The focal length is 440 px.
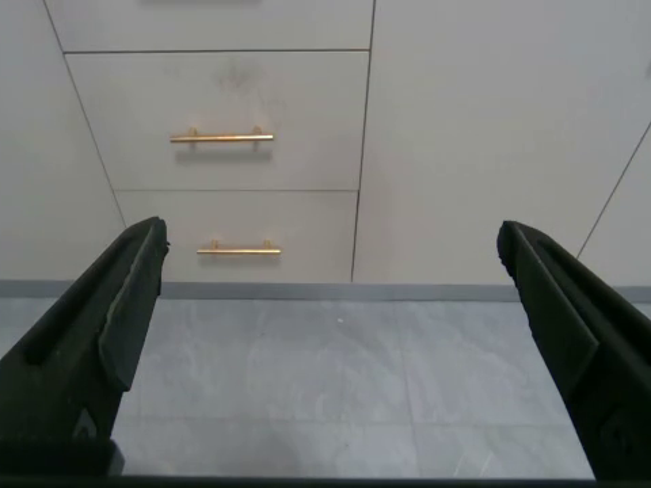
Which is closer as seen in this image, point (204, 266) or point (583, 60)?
point (583, 60)

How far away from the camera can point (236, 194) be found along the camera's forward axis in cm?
76.8

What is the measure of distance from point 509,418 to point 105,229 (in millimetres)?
804

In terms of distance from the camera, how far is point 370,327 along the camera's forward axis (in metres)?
0.91

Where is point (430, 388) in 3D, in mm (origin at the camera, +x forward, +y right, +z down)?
(822, 191, 264)

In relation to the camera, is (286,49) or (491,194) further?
(491,194)

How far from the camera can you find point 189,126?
672 mm

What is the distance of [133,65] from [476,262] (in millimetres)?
714

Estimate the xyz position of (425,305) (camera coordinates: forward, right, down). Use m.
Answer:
(0.952, 0.209, 0.130)

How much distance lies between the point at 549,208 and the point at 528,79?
0.892ft

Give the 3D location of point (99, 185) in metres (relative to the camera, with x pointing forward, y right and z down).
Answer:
(0.740, -0.386, -0.101)

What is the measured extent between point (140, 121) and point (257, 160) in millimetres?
187

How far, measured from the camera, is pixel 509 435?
771 mm

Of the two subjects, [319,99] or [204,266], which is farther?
[204,266]

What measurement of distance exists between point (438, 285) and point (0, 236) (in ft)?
2.92

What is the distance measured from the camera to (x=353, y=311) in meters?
0.94

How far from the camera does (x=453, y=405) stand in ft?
2.63

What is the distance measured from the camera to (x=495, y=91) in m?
0.66

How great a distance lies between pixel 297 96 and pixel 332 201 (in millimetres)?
205

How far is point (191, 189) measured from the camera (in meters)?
0.76

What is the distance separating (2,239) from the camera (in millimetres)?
831
